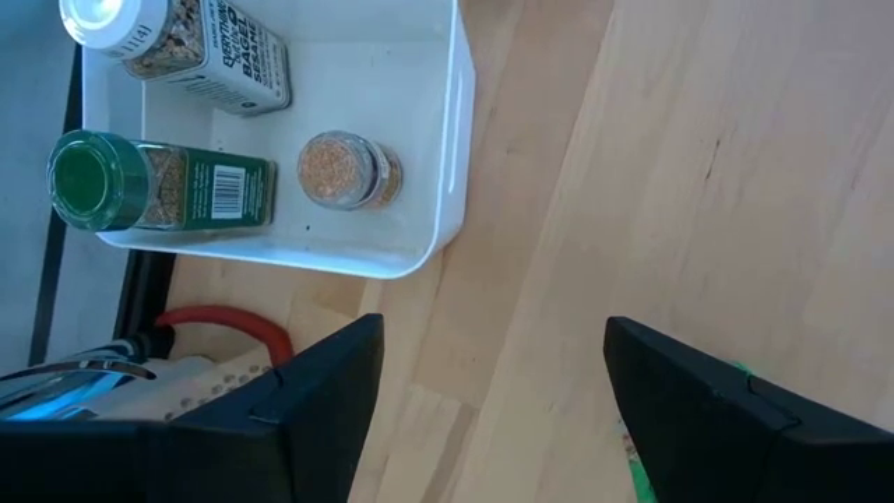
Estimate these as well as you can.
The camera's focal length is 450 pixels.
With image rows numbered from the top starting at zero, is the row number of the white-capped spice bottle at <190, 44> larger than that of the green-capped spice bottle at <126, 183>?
no
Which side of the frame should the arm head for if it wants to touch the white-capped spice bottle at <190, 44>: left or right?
left
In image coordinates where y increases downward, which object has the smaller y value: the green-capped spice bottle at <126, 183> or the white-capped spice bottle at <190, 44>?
the white-capped spice bottle
